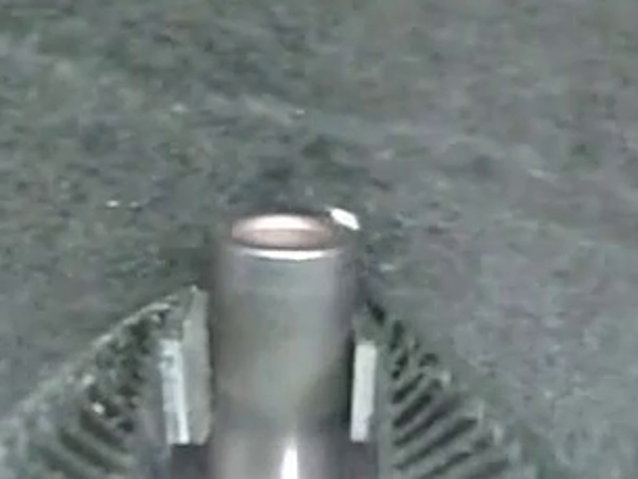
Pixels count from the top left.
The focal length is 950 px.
what is distance of the sleeve at (283, 283) to the camera 11.1 cm
Length of the straight line joining the spot at pixel (304, 444) and the sleeve at (283, 283)? 2.2 cm
Identify whichever of the spot at pixel (252, 341) and the spot at pixel (630, 419) lies farther from the camera. the spot at pixel (630, 419)
